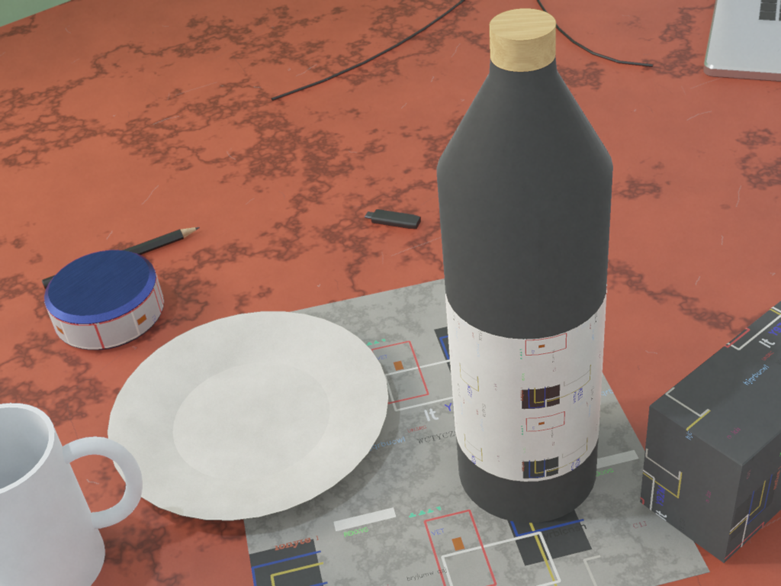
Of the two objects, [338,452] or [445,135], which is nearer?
[338,452]

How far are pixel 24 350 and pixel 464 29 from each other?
58.0cm

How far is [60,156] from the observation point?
103.1 cm

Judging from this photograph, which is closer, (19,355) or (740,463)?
(740,463)

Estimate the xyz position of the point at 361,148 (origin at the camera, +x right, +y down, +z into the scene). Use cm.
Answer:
(-2.6, -13.2, 99.4)

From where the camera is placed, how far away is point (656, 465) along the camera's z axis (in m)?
0.634

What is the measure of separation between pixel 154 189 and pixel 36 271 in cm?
13.3

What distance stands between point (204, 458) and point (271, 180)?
325mm

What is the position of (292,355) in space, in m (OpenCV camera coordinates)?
(-0.071, 0.045, 0.784)

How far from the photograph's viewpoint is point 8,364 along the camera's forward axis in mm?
815

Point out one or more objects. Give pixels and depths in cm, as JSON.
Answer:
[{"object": "plug", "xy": [393, 219], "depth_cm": 89.8}, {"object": "bottle", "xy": [525, 279], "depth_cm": 53.6}]

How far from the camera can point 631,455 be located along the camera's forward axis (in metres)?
0.696

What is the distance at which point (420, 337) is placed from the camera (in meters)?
0.796

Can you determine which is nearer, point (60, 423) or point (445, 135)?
point (60, 423)

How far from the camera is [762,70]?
1013mm

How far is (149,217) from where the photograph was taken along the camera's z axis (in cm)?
94.2

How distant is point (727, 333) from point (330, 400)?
0.937 feet

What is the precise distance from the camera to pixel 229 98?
108.3cm
